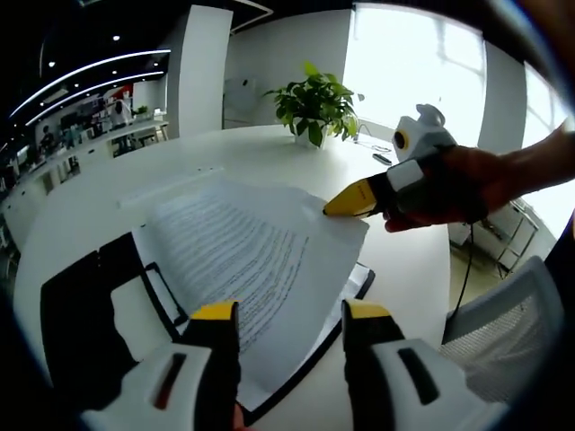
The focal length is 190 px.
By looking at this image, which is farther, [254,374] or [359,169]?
[359,169]

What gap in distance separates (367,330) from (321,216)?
0.13 metres

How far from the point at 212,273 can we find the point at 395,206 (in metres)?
0.20

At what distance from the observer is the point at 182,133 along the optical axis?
7.225ft

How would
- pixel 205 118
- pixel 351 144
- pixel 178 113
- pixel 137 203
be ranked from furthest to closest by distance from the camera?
pixel 205 118, pixel 178 113, pixel 351 144, pixel 137 203

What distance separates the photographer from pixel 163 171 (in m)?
0.45

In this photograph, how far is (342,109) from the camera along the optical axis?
65.4cm

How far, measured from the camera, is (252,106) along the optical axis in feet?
8.99

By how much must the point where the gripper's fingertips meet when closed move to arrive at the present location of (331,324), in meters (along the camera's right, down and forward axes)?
(0.037, 0.049, 0.046)

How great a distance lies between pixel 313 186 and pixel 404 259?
263 mm

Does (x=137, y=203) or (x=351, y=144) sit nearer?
(x=137, y=203)

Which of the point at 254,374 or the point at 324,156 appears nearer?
the point at 254,374

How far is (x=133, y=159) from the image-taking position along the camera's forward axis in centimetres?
54.6

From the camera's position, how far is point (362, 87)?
1.82 metres

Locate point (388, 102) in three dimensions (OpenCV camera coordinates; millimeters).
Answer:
(1162, -1330, 1729)

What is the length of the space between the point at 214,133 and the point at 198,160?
486 millimetres

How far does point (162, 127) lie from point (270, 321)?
2.67m

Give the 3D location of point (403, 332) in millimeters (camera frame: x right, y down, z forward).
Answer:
(130, 134, 156)

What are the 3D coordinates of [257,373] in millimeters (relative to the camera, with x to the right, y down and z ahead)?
(-27, 132, 114)

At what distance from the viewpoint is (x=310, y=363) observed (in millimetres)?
133

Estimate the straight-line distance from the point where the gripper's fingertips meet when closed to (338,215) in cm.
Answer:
9.4

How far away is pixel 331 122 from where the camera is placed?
645 mm

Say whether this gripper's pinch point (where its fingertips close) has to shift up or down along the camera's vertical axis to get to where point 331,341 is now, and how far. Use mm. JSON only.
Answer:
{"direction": "down", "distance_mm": 65}

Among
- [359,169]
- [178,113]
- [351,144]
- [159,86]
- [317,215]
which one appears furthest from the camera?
[159,86]

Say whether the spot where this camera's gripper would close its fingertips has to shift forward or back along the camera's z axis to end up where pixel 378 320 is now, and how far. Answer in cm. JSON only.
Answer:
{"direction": "back", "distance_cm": 3.7}

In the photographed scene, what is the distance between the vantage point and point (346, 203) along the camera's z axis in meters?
0.17

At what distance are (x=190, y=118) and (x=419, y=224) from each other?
9.479 ft
